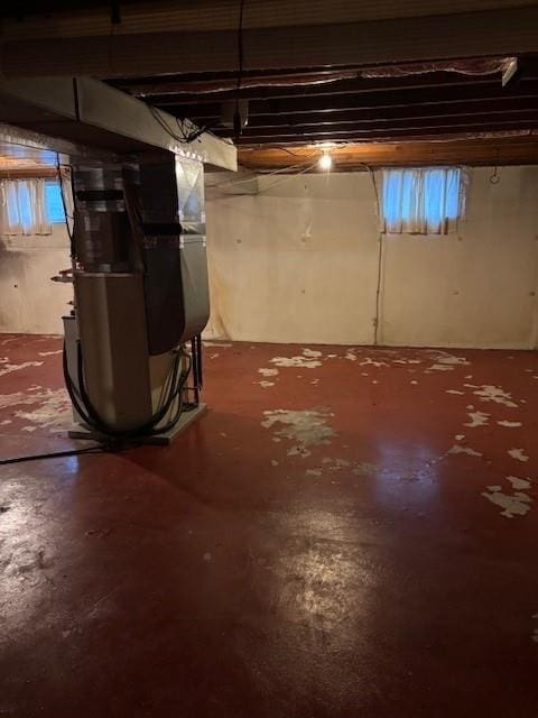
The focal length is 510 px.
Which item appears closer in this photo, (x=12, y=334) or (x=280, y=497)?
(x=280, y=497)

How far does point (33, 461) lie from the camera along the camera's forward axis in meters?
3.32

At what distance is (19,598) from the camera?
2.06m

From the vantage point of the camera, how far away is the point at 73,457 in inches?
133

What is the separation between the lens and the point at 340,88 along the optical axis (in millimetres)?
2824

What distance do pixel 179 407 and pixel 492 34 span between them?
300 cm

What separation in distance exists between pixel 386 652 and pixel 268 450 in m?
1.77

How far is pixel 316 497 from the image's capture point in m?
2.83

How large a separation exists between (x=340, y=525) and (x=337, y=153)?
4346mm

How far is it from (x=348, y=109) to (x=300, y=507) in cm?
242

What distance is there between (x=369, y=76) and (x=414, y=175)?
145 inches

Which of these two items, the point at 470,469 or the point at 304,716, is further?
the point at 470,469

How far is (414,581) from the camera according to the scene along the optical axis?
83.9 inches

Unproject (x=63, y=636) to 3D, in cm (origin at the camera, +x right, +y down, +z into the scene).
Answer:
(-75, 101, 186)

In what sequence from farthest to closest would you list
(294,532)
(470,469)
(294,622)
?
1. (470,469)
2. (294,532)
3. (294,622)

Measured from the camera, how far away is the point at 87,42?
1.74m

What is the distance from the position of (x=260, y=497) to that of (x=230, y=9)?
7.34 feet

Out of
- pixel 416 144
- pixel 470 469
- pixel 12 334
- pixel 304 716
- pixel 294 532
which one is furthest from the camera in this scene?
pixel 12 334

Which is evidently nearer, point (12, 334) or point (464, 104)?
point (464, 104)

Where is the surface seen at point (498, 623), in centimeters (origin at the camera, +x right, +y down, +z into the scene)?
(85, 98, 190)

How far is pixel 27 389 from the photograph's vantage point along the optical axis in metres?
4.82

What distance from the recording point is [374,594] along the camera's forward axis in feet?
6.74

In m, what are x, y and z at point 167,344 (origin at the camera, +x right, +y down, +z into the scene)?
(-0.67, -0.09, 3.38)
